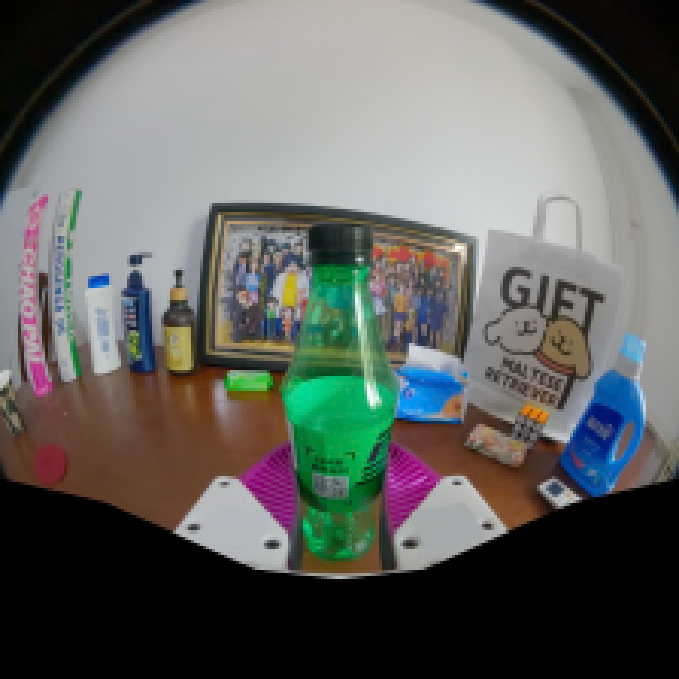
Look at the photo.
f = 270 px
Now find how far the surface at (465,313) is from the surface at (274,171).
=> 56.6 cm.
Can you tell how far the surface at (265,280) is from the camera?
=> 52.8 cm.
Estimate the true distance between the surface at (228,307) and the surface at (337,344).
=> 49.0 cm.
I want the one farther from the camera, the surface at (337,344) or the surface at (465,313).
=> The surface at (465,313).
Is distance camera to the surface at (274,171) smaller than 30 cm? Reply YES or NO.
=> NO.
